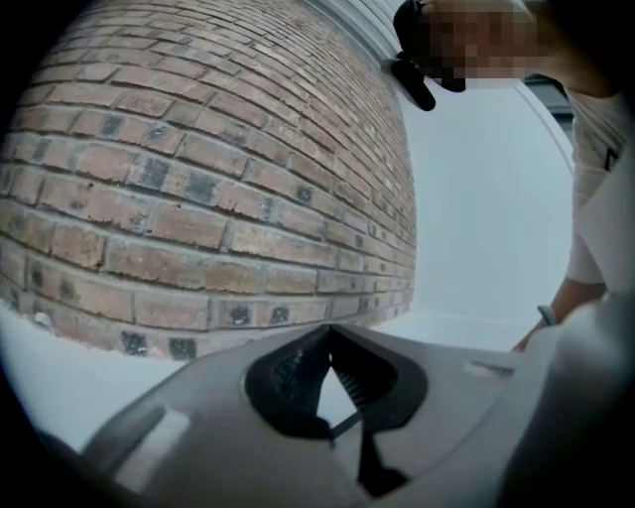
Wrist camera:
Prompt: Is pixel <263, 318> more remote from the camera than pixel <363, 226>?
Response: no

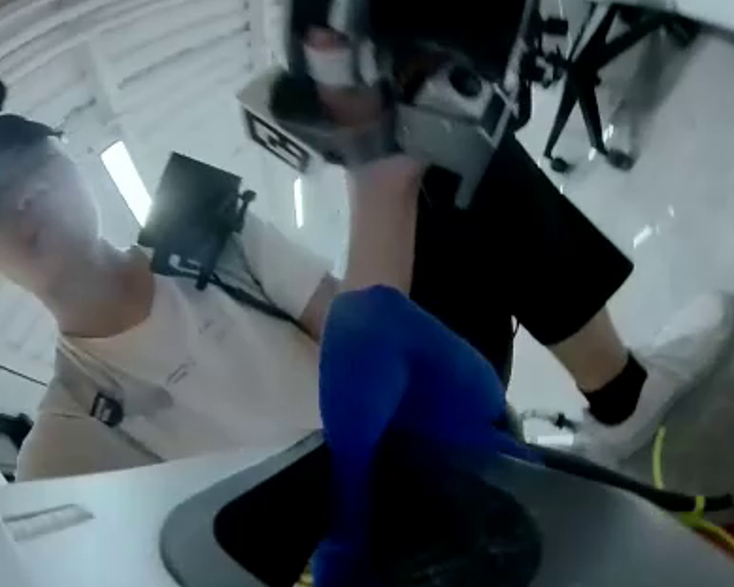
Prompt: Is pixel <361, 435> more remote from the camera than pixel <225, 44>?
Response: no

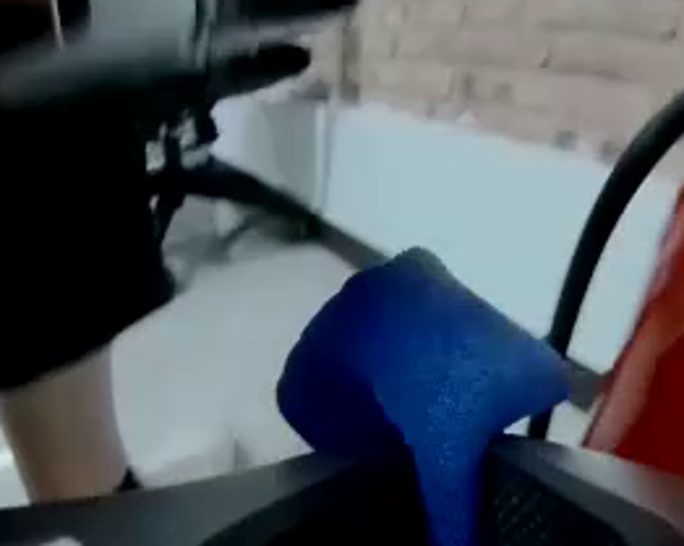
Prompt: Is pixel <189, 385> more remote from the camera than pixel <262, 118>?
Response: no

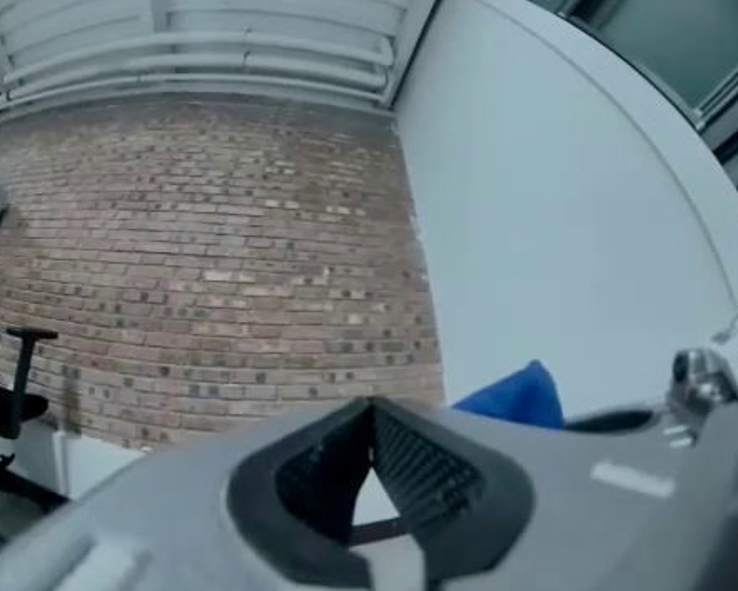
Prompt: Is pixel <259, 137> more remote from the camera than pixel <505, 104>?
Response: yes

